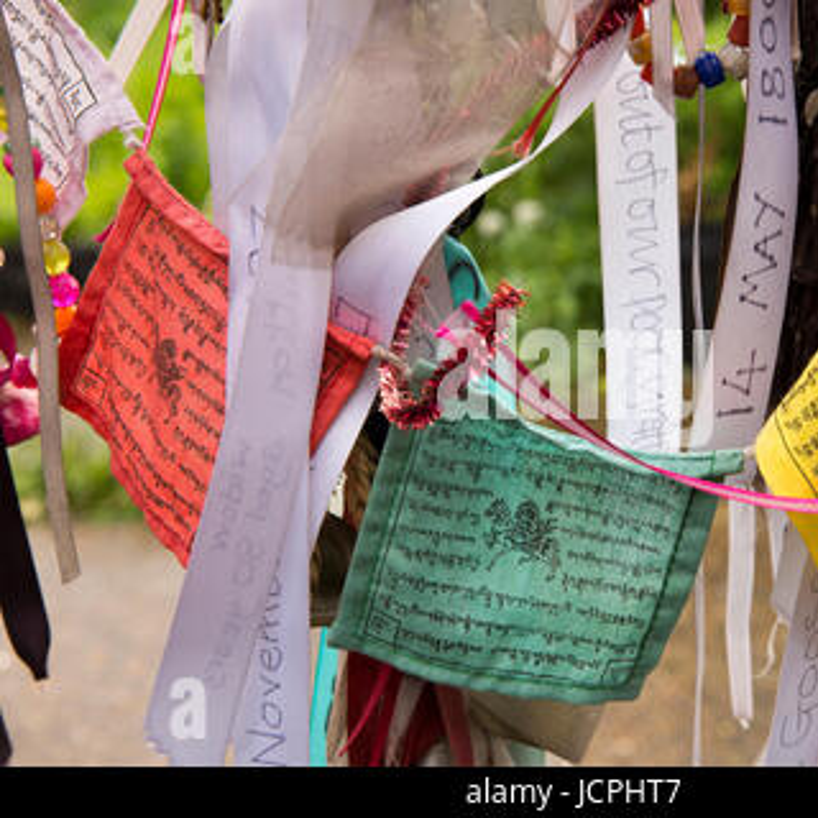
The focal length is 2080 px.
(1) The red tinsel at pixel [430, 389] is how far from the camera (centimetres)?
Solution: approx. 76.1 centimetres
